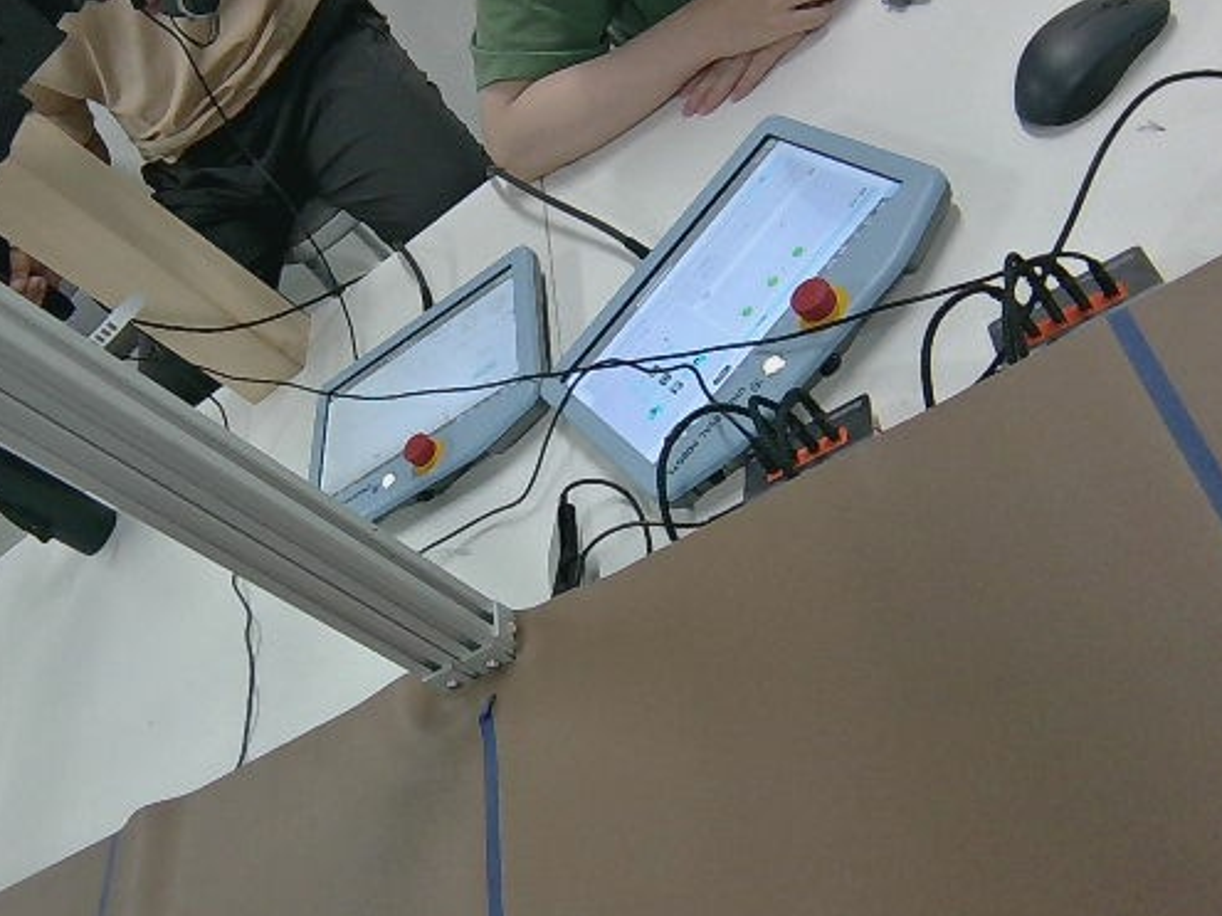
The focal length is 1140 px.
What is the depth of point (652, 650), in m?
0.629
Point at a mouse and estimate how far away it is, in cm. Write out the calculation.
Pixel: (1084, 45)
Endpoints: (1048, 21), (1119, 79)
Apparent span = sqrt((1119 - 1048)**2 + (79 - 21)**2) = 92 px
True span ~ 6.1 cm
Distance = focal length * true span / apparent span = 1140 * 6.1 / 92 = 75.6 cm
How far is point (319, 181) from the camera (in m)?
1.561
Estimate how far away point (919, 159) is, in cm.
83.3
